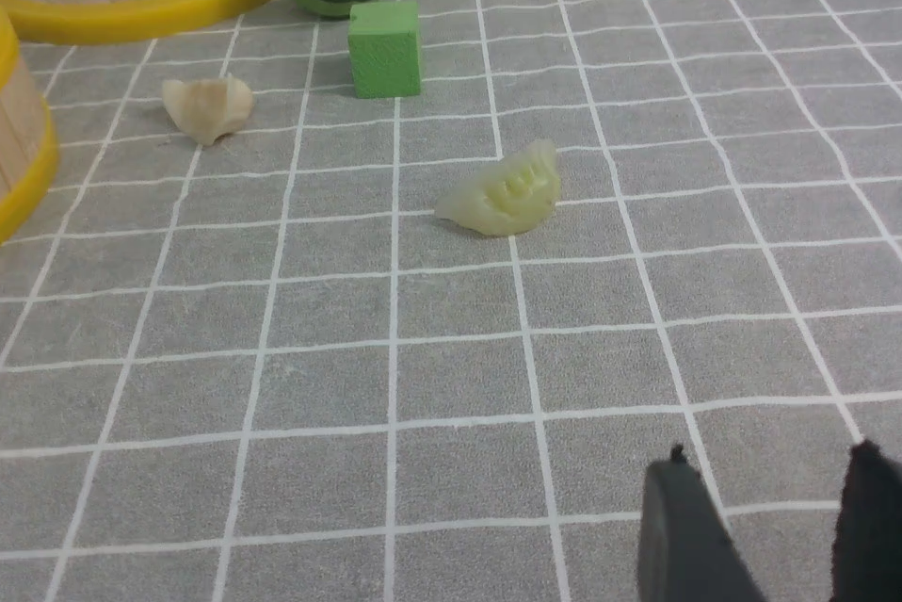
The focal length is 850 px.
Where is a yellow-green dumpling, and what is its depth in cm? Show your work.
Position in the image: (505, 192)
Edges: (456, 224), (559, 172)
Size in pixels = √((559 − 456)² + (224 − 172)²) = 115 px
Actual size ≈ 4.9 cm
Depth = focal length × actual size ÷ size in pixels = 850 × 4.9 ÷ 115 = 36.2 cm
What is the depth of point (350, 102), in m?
0.451
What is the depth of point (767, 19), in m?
0.485
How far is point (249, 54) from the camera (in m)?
0.502
